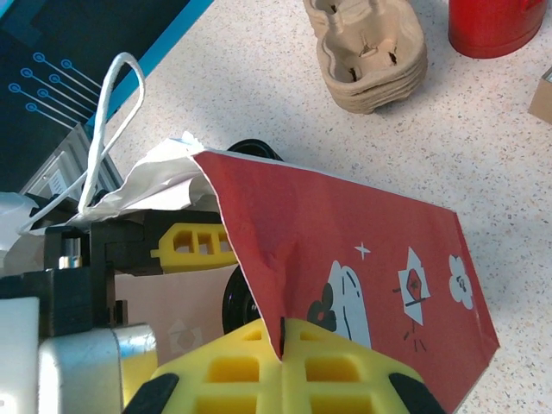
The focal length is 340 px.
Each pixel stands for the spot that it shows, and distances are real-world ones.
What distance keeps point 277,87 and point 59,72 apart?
1.456ft

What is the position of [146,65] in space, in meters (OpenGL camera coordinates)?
(-0.267, 0.295, -0.683)

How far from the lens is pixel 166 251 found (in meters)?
0.147

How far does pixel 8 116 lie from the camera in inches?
25.02

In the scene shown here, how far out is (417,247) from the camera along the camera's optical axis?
0.548ft

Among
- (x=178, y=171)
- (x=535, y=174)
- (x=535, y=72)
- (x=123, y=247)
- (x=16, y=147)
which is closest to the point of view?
(x=178, y=171)

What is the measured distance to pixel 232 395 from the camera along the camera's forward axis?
5.7 cm

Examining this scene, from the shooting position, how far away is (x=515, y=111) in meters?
0.348

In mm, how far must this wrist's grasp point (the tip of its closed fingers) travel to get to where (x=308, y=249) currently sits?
26

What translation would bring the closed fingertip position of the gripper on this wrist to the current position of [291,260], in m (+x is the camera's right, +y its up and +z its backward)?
(0.003, 0.021, -0.003)

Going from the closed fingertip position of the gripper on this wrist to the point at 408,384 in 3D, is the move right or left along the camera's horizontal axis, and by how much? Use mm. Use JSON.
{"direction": "right", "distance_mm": 21}

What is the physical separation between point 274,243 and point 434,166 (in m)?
0.330

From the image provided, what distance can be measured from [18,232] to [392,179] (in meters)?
0.450

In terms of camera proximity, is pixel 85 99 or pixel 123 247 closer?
pixel 123 247

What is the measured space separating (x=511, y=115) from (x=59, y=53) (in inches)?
28.56

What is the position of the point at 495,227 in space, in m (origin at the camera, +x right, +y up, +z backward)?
(0.213, -0.016, -0.327)

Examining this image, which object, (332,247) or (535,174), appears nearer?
(332,247)

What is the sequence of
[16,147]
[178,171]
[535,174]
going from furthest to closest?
[16,147] → [535,174] → [178,171]

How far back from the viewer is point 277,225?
97mm

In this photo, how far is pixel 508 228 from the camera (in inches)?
12.67

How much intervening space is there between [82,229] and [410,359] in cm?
14.2

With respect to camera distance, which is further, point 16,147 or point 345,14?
point 16,147

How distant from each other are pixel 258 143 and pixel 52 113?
519mm

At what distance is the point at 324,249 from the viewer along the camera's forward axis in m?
0.110

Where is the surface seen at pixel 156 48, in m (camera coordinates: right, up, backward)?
(-0.247, 0.331, -0.685)

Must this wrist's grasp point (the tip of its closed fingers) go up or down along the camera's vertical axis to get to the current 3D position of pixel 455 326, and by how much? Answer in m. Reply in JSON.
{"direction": "down", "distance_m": 0.026}

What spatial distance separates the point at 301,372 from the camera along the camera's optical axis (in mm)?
63
